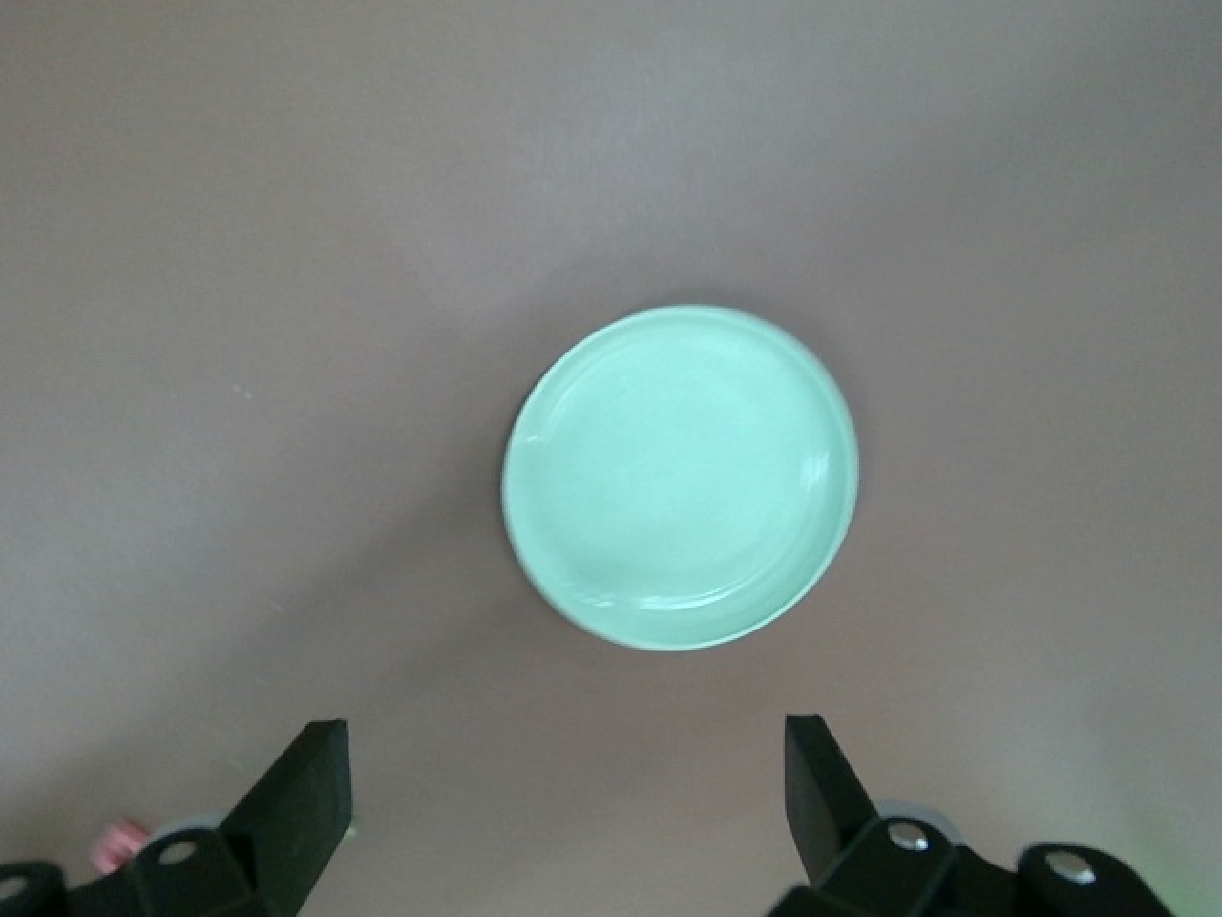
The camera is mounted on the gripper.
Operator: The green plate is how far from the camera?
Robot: 0.433 metres.
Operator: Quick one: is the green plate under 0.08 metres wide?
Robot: no
